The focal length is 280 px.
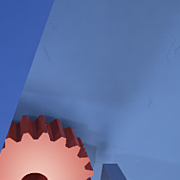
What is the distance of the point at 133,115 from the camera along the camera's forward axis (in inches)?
5.71

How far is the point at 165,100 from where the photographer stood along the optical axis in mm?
146

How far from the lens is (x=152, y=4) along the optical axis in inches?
5.04

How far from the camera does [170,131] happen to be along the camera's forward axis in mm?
154

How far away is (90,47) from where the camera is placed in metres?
0.127

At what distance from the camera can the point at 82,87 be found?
0.436 feet
